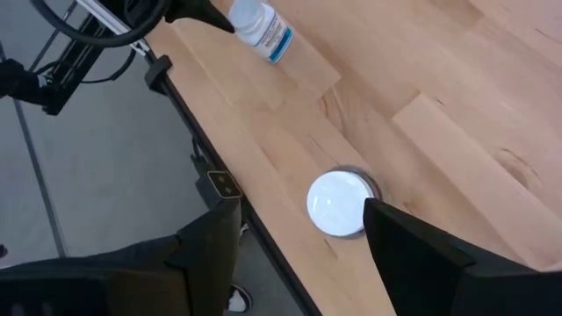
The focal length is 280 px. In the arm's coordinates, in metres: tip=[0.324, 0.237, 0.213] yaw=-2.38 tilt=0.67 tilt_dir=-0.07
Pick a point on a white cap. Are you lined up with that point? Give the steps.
White cap: pixel (340, 190)
Spot straight below the gripper: (386, 198)
Offset right in the picture ≈ -0.017 m
Offset up in the picture ≈ 0.008 m
Picture right, in the arm's axes = (cos(yaw), sin(yaw)) = (cos(-2.38), sin(-2.38)) = (-0.724, -0.690)
Picture up, in the arm's axes = (-sin(yaw), cos(yaw)) = (0.690, -0.724)
Move = offset right * picture right + offset up * picture up = -0.017 * (-0.724, -0.690) + 0.008 * (0.690, -0.724) = (0.018, 0.006) m
Goal = tip + move = (0.324, 0.237) + (0.018, 0.006) = (0.342, 0.243) m
Distance to move = sqrt(0.018^2 + 0.006^2) = 0.019 m
Lined up (within 0.02 m)? 0.019 < 0.02, so yes
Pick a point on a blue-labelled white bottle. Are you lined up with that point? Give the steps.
Blue-labelled white bottle: pixel (264, 32)
Spot straight below the gripper: (386, 198)
Offset right in the picture ≈ -0.119 m
Offset up in the picture ≈ 0.195 m
Picture right, in the arm's axes = (cos(yaw), sin(yaw)) = (cos(-2.38), sin(-2.38)) = (-0.724, -0.690)
Picture up, in the arm's axes = (-sin(yaw), cos(yaw)) = (0.690, -0.724)
Move = offset right * picture right + offset up * picture up = -0.119 * (-0.724, -0.690) + 0.195 * (0.690, -0.724) = (0.221, -0.059) m
Goal = tip + move = (0.324, 0.237) + (0.221, -0.059) = (0.545, 0.178) m
Distance to move = sqrt(0.221^2 + (-0.059)^2) = 0.229 m
Lined up (within 0.02 m)? 0.229 >= 0.02, so no
